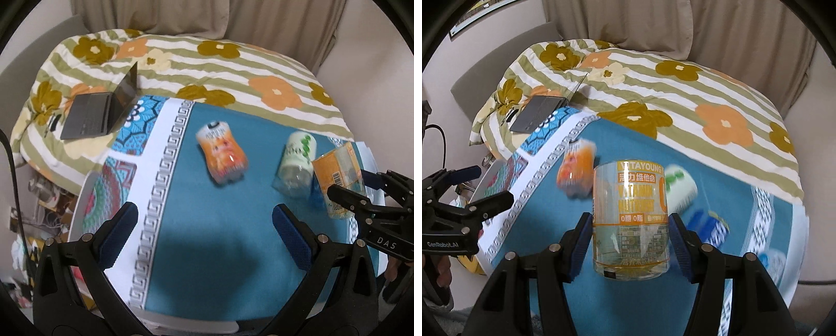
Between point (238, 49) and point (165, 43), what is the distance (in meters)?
0.464

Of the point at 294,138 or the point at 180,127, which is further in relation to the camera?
the point at 180,127

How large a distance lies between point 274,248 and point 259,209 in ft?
0.241

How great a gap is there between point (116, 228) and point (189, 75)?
2.482ft

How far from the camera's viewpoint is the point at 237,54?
2.617 feet

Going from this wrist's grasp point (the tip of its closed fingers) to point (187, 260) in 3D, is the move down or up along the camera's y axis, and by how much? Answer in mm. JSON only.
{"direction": "down", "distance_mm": 112}

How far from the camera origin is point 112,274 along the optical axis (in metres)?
0.164

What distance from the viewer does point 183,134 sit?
0.964 feet

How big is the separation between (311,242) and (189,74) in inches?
31.00

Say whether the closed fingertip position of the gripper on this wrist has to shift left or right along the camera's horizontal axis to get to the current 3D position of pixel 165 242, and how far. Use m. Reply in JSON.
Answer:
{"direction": "left", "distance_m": 0.058}

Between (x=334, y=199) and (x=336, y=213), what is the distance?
31mm

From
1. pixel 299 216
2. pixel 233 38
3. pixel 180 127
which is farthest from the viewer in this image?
pixel 233 38

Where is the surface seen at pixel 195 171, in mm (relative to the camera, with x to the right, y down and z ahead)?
(-17, 22, 262)

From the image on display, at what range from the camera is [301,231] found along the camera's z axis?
0.071 metres

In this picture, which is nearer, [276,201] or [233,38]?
[276,201]

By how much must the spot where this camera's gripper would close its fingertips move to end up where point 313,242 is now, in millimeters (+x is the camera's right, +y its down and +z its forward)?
(57, 9, -70)

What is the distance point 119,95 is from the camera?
55.4 cm

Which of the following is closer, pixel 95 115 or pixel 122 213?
pixel 122 213

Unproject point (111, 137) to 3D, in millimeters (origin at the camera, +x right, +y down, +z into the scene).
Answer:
(-336, -75, 494)

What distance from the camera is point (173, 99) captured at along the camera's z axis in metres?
0.346

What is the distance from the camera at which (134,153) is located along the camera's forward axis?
0.265m

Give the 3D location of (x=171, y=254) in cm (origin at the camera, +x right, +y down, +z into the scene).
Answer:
(-5.0, 13.9, 19.7)

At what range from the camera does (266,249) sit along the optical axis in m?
0.210

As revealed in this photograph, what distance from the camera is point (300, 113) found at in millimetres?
636

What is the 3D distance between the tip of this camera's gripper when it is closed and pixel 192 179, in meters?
0.126

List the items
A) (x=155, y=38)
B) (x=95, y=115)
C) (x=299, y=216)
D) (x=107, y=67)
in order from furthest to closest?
(x=155, y=38) > (x=107, y=67) > (x=95, y=115) > (x=299, y=216)

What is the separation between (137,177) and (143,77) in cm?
61.0
